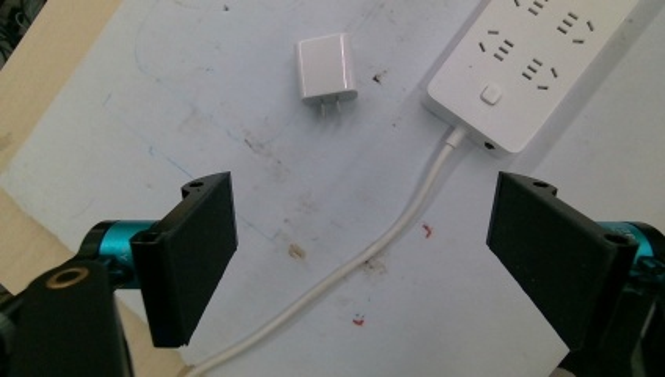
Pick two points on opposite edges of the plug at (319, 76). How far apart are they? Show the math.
Real size ≈ 4.1 cm
Endpoints: (300, 79), (351, 72)
Size in the image = √((351 − 300)² + (79 − 72)²) = 51 px
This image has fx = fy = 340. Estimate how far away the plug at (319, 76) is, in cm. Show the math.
Depth = focal length × real size / size in the image = 340 × 4.1 / 51 = 27.3 cm
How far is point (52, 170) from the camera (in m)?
0.330
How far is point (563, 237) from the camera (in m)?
0.078
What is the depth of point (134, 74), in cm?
32.2
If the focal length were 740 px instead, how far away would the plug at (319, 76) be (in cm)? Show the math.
Depth = focal length × real size / size in the image = 740 × 4.1 / 51 = 59.5 cm
